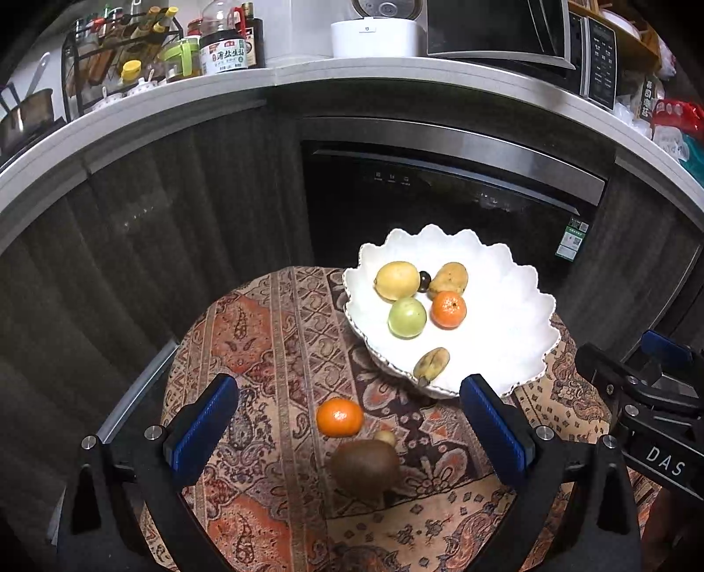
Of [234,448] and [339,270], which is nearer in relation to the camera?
[234,448]

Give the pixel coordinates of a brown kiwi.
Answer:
[364,467]

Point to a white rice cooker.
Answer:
[374,37]

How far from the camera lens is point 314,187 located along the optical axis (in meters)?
0.553

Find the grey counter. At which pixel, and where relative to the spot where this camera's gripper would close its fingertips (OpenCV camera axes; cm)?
(185, 94), offset (-22.9, -32.1, 11.4)

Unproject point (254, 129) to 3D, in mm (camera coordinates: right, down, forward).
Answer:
(-179, -324, 423)

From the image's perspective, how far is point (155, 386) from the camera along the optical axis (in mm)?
376

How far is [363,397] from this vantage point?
0.955 ft

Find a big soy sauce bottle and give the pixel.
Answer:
[223, 44]

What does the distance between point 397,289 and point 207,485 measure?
0.330 meters

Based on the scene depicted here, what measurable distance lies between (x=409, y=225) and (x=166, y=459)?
533mm

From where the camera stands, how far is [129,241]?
0.924ft

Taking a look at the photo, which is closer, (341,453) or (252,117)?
(341,453)

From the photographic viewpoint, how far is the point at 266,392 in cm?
29.4

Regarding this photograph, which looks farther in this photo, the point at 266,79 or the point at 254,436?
the point at 266,79

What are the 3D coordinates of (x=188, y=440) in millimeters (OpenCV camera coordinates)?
(-49, 43, 65)

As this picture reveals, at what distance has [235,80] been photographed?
0.306 metres

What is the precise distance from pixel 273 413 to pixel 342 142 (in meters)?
0.471

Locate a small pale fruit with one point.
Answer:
(385, 438)

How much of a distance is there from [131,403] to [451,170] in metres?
0.687

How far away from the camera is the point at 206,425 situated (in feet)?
0.252

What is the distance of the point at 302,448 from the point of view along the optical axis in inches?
9.74

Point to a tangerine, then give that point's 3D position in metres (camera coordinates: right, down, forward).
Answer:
[339,417], at (-0.008, 0.110, 0.236)
